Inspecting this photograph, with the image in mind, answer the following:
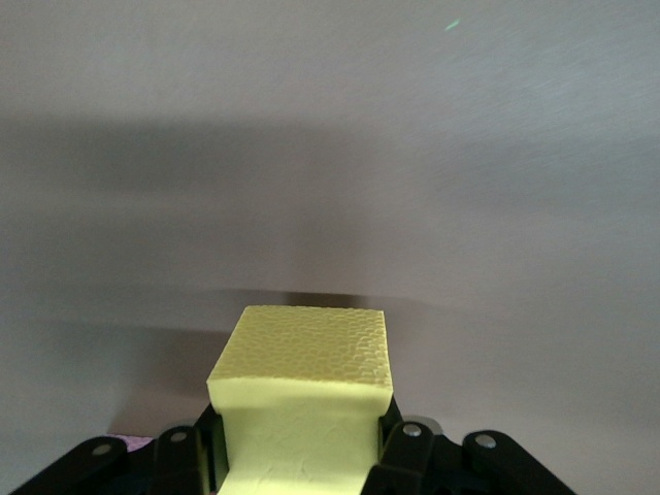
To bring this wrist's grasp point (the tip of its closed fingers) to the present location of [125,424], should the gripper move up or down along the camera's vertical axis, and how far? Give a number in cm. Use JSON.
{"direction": "down", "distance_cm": 4.3}

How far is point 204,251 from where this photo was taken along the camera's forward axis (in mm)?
195

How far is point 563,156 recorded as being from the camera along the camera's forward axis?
17.0 cm

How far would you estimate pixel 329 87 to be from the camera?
0.556 ft

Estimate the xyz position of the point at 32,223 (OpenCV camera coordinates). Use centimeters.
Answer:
(-15.1, -1.3, 19.9)

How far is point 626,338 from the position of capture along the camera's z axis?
0.193 meters

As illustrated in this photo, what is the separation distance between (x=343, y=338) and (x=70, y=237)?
0.151 metres

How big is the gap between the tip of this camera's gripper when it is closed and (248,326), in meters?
0.038

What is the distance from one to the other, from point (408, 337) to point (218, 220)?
0.362ft

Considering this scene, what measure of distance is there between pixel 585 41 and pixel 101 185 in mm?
220

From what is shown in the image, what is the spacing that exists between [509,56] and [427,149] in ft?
0.158

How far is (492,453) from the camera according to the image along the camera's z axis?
101 mm

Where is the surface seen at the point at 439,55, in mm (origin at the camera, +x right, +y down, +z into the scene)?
(44, -80, 163)

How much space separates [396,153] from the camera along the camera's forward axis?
0.175m

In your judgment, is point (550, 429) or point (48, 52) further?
point (550, 429)

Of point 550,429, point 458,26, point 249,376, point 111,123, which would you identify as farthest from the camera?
point 550,429

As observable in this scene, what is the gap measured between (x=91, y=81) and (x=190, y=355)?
14.0cm

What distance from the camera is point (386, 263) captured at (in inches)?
7.50

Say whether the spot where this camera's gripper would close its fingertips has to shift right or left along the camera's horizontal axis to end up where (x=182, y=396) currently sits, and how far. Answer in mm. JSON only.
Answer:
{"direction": "left", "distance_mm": 73}

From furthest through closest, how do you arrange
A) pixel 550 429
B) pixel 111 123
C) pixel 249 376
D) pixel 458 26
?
pixel 550 429, pixel 111 123, pixel 458 26, pixel 249 376

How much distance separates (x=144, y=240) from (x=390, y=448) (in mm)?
152

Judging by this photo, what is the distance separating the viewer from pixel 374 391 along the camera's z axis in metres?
0.118

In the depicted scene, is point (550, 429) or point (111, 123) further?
point (550, 429)

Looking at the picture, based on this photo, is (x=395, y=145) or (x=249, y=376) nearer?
(x=249, y=376)

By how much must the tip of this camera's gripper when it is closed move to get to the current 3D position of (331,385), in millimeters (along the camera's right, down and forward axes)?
(11, -19, -46)

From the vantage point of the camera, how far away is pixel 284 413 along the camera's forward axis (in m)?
0.121

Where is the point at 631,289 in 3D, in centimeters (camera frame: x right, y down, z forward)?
(14.0, 1.9, 18.5)
